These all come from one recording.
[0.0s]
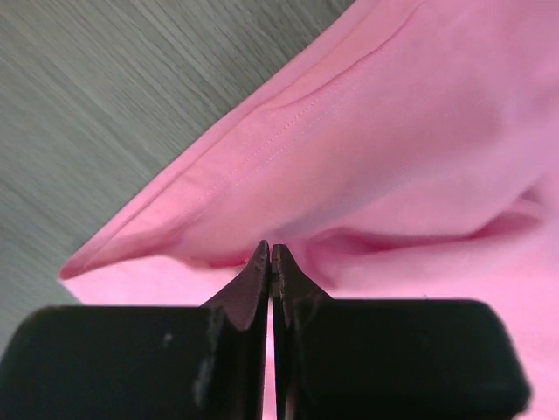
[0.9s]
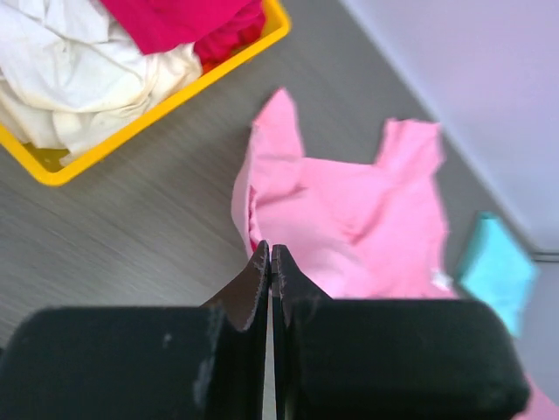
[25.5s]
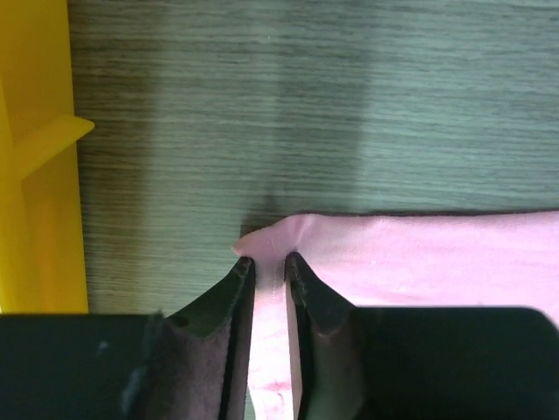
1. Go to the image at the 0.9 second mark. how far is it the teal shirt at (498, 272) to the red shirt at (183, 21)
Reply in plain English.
The direct distance between the teal shirt at (498, 272) and the red shirt at (183, 21) works out to 785 mm.
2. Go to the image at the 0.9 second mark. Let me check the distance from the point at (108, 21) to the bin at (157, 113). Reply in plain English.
The distance from the point at (108, 21) to the bin at (157, 113) is 103 mm.
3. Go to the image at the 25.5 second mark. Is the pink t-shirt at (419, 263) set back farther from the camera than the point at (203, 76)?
yes
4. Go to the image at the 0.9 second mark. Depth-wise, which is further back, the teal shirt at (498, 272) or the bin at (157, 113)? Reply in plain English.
Ranking the teal shirt at (498, 272) and the bin at (157, 113) by depth, the farther comes out as the teal shirt.
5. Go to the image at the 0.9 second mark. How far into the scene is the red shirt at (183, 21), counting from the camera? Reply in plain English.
The distance from the camera to the red shirt at (183, 21) is 370 mm.
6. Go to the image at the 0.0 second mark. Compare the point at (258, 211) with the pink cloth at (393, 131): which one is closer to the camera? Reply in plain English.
Of the point at (258, 211) and the pink cloth at (393, 131), the shallower in depth is the pink cloth at (393, 131).
